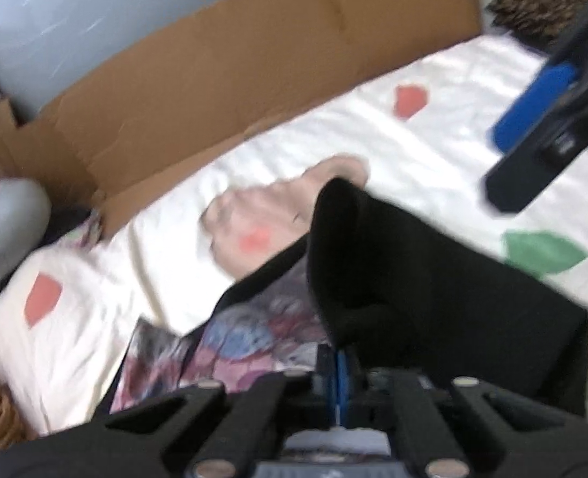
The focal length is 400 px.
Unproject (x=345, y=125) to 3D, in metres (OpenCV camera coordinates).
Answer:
(0.067, -0.151, 0.508)

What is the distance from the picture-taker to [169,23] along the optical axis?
0.543 m

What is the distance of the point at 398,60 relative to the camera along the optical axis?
0.585 meters

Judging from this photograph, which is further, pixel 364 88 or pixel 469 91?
pixel 364 88

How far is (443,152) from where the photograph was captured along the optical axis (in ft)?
1.327

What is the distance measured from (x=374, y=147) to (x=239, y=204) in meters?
0.172

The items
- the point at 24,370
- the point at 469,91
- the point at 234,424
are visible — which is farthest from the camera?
the point at 469,91

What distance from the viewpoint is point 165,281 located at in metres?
0.426

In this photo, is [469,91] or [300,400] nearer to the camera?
[300,400]

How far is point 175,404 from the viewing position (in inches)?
3.35

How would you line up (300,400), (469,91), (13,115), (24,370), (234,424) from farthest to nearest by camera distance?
(13,115) > (469,91) > (24,370) > (300,400) > (234,424)

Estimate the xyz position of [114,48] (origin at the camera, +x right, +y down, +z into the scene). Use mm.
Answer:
(-296, -308, 541)

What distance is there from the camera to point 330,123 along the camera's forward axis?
52.3 cm

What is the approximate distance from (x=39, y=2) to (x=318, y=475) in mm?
720

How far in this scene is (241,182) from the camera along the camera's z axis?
0.497 meters

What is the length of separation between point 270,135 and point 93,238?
0.325 m

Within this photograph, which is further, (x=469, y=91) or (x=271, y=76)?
(x=271, y=76)

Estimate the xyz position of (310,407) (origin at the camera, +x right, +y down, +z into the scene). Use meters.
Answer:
(0.004, 0.044, 0.096)

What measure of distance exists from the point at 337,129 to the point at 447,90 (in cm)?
16.2

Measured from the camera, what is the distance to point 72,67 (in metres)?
0.542

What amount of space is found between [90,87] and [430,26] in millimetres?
556

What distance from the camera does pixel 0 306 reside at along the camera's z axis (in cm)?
43.2

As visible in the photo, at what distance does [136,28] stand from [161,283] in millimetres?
414
